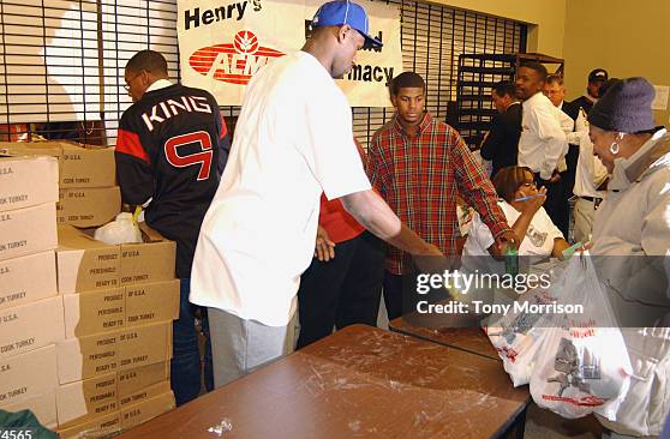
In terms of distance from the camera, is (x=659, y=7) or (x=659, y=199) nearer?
(x=659, y=199)

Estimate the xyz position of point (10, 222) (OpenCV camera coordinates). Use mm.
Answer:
(-1126, 10, 2075)

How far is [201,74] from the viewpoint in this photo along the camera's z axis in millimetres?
3380

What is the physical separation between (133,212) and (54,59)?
37.9 inches

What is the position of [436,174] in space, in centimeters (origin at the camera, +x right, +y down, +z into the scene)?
(48, -22, 285)

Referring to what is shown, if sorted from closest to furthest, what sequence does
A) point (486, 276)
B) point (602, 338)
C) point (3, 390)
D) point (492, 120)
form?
point (602, 338)
point (3, 390)
point (486, 276)
point (492, 120)

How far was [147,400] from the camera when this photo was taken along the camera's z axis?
8.41 feet

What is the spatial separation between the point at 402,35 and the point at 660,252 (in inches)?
139

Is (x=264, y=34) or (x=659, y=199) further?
(x=264, y=34)

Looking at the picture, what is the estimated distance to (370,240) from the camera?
2732 mm

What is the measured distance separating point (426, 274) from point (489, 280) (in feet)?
0.86

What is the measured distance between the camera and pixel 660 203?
5.71 feet

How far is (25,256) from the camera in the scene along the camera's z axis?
6.99ft

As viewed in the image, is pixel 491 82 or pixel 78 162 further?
pixel 491 82

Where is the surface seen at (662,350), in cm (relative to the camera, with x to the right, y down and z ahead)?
(93, 37, 170)

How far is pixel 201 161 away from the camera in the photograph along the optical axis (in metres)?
2.50

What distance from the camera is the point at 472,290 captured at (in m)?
2.34

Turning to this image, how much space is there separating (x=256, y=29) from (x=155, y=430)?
287 cm

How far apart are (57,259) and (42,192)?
0.84 feet

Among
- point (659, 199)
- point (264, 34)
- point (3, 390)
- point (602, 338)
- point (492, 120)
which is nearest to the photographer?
point (602, 338)

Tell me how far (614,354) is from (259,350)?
0.89m

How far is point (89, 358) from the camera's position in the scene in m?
2.35

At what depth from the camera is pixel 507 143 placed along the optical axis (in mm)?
4810
